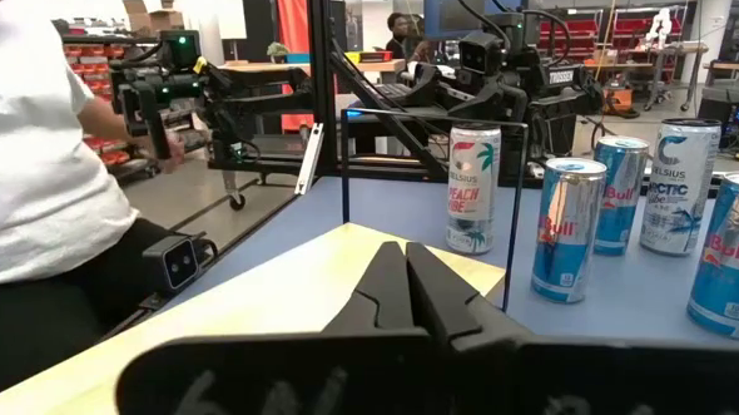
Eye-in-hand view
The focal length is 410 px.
(1) In the end effector frame, what up/down move lines me up with the newest can at <728, 295> (centimetres)? Roughly is fine. Leave out the unit. Count down as positive.
Solution: 15
(2) how much further forward from the gripper tips to the newest can at <728, 295>
(in centimetres) Roughly is fine. Leave out the unit.
Solution: 19
(3) Lateral offset direction of the newest can at <728, 295> relative to the TCP: left or right?
Solution: right
